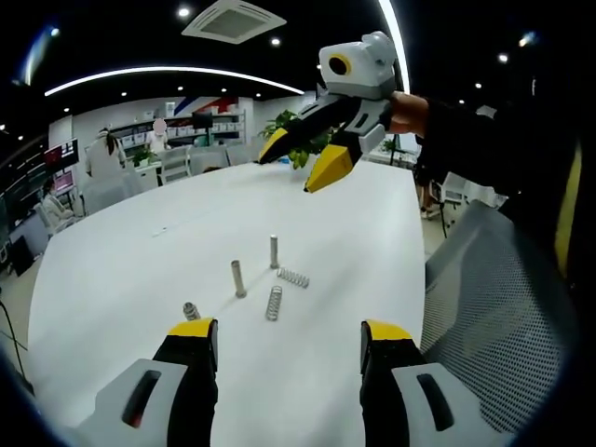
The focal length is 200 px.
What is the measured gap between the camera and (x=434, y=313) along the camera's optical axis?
0.225 m

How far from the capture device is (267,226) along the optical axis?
0.461 metres

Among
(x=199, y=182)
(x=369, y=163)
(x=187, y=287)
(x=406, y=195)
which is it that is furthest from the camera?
(x=369, y=163)

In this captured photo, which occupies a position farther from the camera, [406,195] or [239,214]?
[406,195]

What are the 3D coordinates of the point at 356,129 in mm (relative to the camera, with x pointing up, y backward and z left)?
(95, -160, -58)

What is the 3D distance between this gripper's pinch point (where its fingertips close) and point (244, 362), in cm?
11.5

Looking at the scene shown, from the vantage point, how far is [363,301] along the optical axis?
0.841 ft

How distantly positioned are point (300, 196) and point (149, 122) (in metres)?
5.413

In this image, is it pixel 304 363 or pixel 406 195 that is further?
pixel 406 195

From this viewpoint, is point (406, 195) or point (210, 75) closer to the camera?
point (406, 195)

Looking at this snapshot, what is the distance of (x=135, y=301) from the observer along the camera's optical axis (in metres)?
0.223

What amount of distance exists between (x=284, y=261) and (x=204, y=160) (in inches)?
100.23

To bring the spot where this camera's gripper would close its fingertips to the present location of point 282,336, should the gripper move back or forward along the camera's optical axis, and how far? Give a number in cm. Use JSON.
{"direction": "forward", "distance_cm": 9.2}

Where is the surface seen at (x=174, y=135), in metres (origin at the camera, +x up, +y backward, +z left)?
(2.547, -4.070, 3.153)

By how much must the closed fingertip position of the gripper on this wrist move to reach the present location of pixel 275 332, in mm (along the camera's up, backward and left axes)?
(-62, -96, 26)

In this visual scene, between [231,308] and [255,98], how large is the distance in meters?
7.507

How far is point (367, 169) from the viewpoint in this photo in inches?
51.89

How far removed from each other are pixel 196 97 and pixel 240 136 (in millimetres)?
2060

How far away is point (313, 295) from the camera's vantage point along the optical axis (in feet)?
0.883

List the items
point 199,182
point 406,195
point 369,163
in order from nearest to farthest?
1. point 406,195
2. point 199,182
3. point 369,163

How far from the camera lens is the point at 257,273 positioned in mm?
312

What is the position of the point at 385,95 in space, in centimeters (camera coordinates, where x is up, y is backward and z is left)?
(14.4, -15.5, -9.6)

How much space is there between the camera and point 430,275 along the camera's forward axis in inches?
11.88

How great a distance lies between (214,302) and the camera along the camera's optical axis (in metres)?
0.249

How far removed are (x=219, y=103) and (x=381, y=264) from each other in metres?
6.849

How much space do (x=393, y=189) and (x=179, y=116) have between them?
5.576 metres

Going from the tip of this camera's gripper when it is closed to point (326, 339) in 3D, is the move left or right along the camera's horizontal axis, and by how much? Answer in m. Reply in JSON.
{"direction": "right", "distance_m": 0.035}
